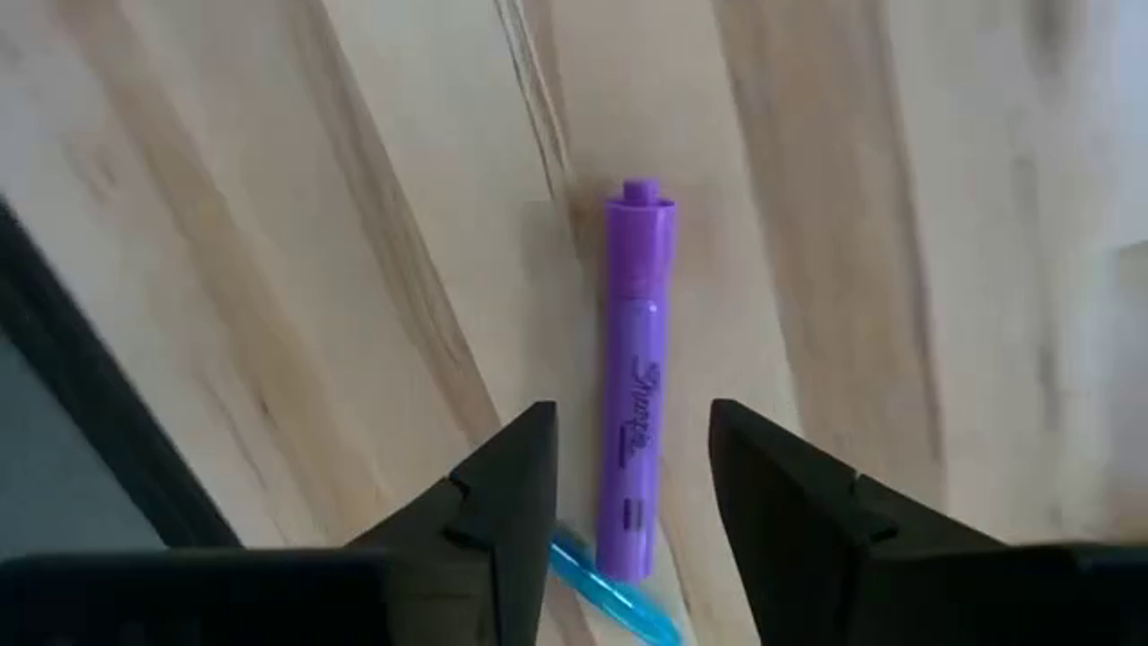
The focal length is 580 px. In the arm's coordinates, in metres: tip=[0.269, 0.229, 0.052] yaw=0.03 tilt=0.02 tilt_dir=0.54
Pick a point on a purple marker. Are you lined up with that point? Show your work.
Purple marker: at (635, 388)
Spot straight below the gripper: (620, 333)
Offset right in the picture ≈ 0.005 m
Offset up in the picture ≈ -0.016 m
Picture right, in the arm's axes = (cos(yaw), sin(yaw)) = (cos(0.03), sin(0.03)) = (1.000, 0.030)
Picture up, in the arm's axes = (-sin(yaw), cos(yaw)) = (-0.030, 1.000)
Move = offset right × picture right + offset up × picture up = 0.005 × (1.000, 0.030) + (-0.016) × (-0.030, 1.000) = (0.005, -0.016) m
New position = tip + move = (0.269, 0.229) + (0.005, -0.016) = (0.274, 0.213) m
Length of the move = √(0.005² + (-0.016)²) = 0.017 m
Lined up (within 0.02 m)? 0.017 < 0.02, so yes
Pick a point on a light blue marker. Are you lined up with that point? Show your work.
Light blue marker: at (610, 593)
Spot straight below the gripper: (620, 333)
Offset right in the picture ≈ -0.001 m
Offset up in the picture ≈ -0.094 m
Picture right, in the arm's axes = (cos(yaw), sin(yaw)) = (cos(0.03), sin(0.03)) = (1.000, 0.030)
Picture up, in the arm's axes = (-sin(yaw), cos(yaw)) = (-0.030, 1.000)
Move = offset right × picture right + offset up × picture up = -0.001 × (1.000, 0.030) + (-0.094) × (-0.030, 1.000) = (0.002, -0.094) m
New position = tip + move = (0.269, 0.229) + (0.002, -0.094) = (0.271, 0.135) m
Length of the move = √(0.002² + (-0.094)²) = 0.094 m
Lined up (within 0.02 m)? 0.094 ≥ 0.02, so no
